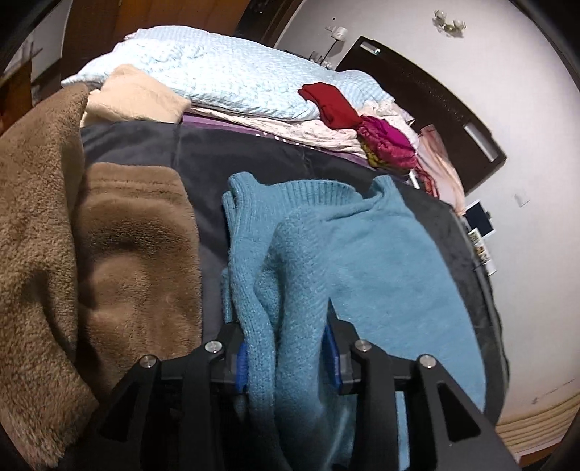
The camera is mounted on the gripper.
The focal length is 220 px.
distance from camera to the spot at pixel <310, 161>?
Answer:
Somewhere near 27.0 cm.
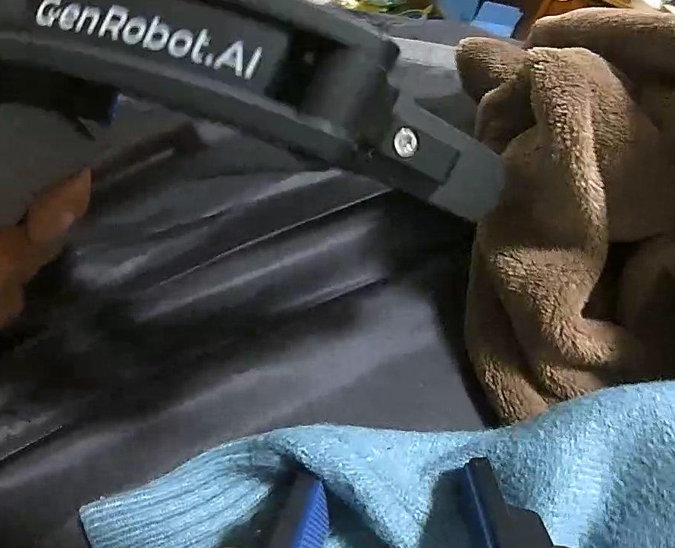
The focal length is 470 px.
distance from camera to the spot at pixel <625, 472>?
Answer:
Somewhere near 9.7 cm.
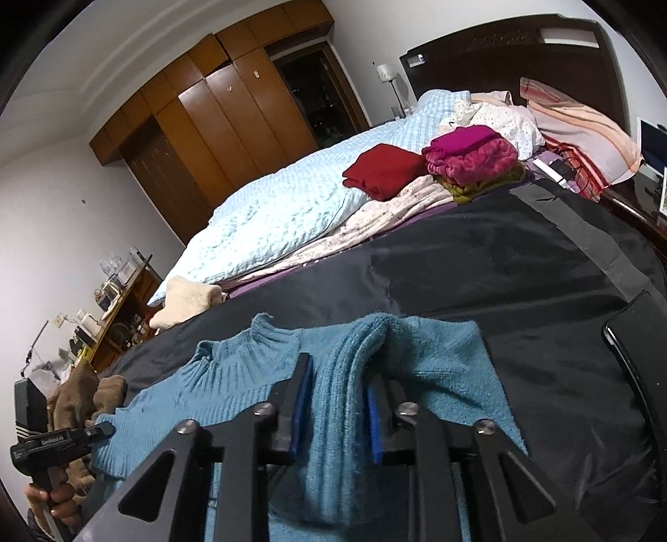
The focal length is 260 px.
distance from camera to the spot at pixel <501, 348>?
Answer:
Somewhere near 14.6 cm.
